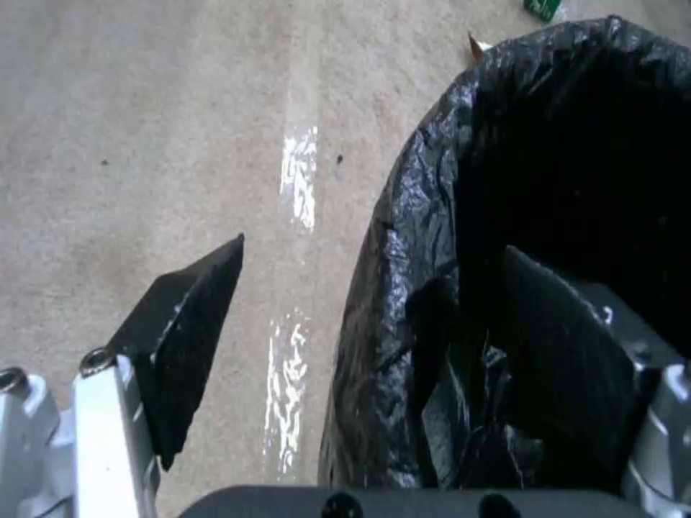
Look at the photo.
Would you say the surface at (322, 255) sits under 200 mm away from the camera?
No.
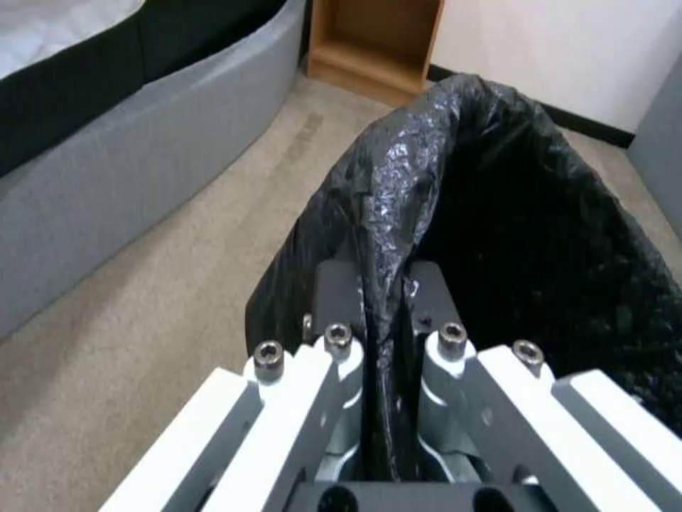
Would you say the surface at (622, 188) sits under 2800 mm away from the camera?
Yes.
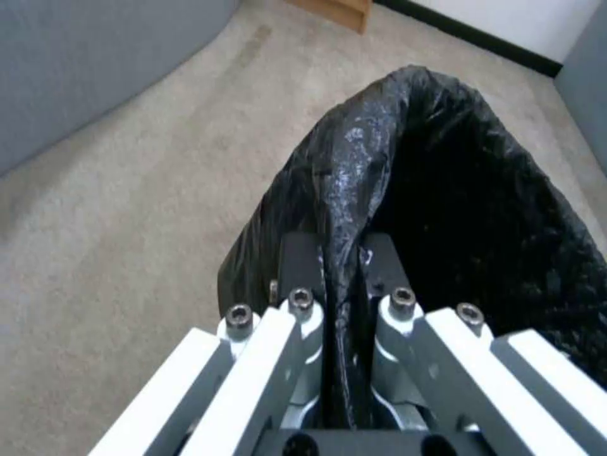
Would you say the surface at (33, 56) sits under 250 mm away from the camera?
No.
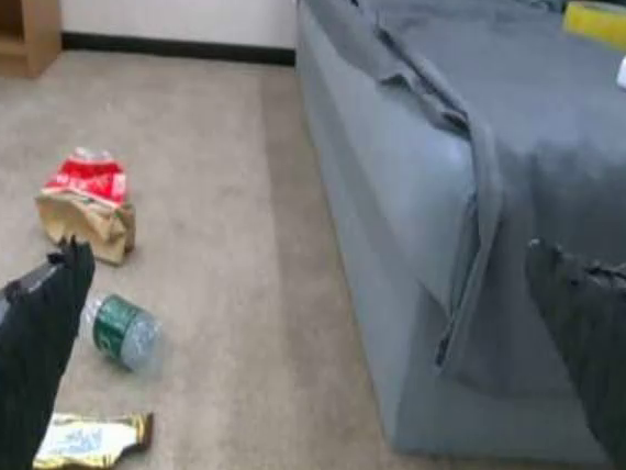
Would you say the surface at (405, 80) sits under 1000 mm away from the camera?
Yes.
